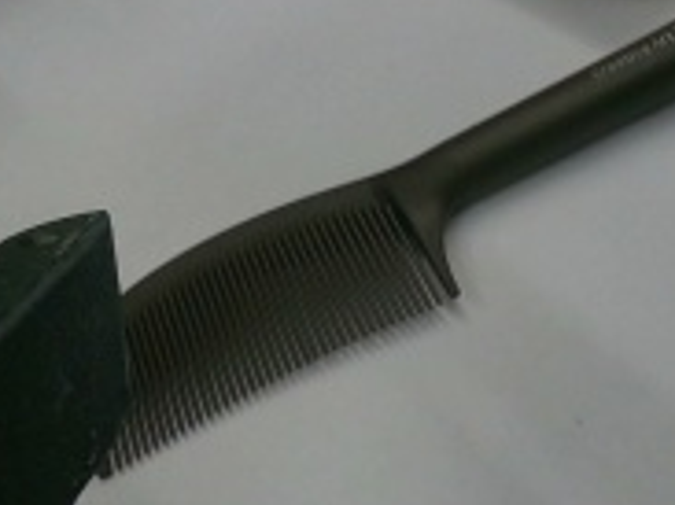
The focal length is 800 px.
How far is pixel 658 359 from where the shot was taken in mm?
185

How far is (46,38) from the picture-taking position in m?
0.330

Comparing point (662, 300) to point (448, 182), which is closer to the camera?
point (662, 300)

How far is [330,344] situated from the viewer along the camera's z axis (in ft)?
0.682

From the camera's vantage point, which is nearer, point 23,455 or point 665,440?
point 23,455

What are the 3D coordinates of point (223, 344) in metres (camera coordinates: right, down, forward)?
(-0.030, 0.025, 0.215)

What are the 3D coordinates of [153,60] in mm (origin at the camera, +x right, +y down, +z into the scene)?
(-68, -71, 303)

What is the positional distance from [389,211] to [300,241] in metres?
0.026

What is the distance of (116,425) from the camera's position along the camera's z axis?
3.88 inches

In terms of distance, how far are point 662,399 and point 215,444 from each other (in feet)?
0.358

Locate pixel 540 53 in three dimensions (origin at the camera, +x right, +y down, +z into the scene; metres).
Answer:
(0.064, -0.063, 0.252)

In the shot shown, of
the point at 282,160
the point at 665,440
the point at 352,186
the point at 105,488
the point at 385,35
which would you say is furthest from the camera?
the point at 385,35

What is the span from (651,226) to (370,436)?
9.1cm

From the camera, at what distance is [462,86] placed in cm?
25.3

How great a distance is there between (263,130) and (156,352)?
85 mm

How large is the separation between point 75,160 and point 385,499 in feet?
0.546

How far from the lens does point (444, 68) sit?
0.259 meters

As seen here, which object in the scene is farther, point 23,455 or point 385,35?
point 385,35

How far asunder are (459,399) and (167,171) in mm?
128

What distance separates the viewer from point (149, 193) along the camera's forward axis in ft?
0.861

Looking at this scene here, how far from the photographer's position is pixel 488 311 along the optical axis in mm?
204

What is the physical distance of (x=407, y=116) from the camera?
0.252 metres

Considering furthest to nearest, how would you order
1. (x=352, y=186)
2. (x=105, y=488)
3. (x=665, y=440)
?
(x=352, y=186), (x=105, y=488), (x=665, y=440)
